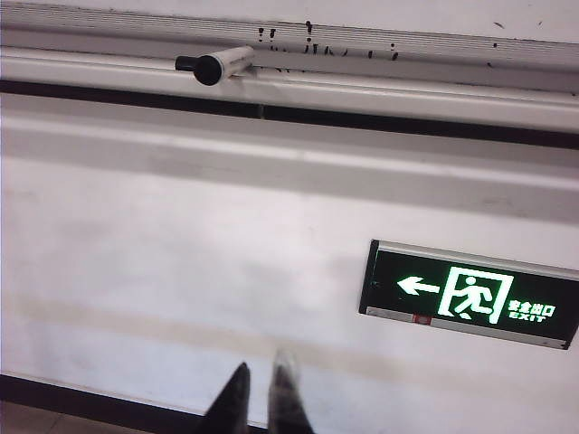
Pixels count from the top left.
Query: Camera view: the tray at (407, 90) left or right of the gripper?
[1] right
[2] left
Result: [1] right
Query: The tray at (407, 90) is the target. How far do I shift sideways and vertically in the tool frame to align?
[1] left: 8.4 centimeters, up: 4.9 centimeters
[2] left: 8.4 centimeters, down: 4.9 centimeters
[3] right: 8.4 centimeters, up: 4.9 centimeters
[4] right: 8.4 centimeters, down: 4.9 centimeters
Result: [3] right: 8.4 centimeters, up: 4.9 centimeters
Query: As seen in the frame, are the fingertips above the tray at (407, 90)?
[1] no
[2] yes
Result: [1] no
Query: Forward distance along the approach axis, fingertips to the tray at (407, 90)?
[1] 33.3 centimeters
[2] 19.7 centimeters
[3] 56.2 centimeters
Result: [2] 19.7 centimeters
